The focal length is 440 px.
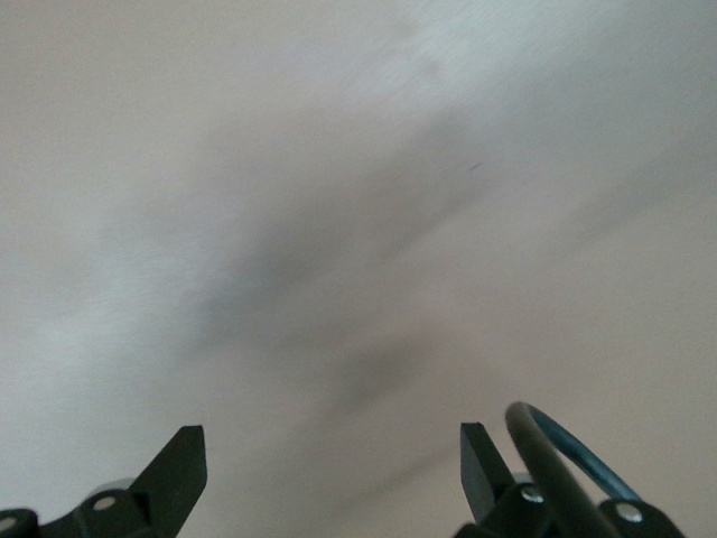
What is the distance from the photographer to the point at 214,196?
23.5cm

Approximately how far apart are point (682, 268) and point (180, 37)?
0.29 meters

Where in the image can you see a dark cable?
[548, 466]

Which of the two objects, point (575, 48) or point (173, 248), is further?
point (173, 248)

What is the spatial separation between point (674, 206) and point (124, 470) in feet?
1.27

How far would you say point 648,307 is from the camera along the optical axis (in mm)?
247

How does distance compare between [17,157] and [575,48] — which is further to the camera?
[17,157]

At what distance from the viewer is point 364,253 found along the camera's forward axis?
24.3 centimetres

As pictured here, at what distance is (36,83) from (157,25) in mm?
72

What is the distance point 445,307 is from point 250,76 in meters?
0.16

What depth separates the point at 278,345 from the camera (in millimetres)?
266

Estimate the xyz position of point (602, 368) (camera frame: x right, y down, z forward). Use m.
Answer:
(0.147, 0.059, 0.262)

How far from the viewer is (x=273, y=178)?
0.23m

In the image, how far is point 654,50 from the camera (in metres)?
0.20

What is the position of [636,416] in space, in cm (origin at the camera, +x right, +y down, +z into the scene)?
(17.6, 9.3, 27.4)

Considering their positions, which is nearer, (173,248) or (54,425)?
(173,248)

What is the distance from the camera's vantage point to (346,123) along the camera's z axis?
219 mm

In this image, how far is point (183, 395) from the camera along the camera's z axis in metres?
0.28
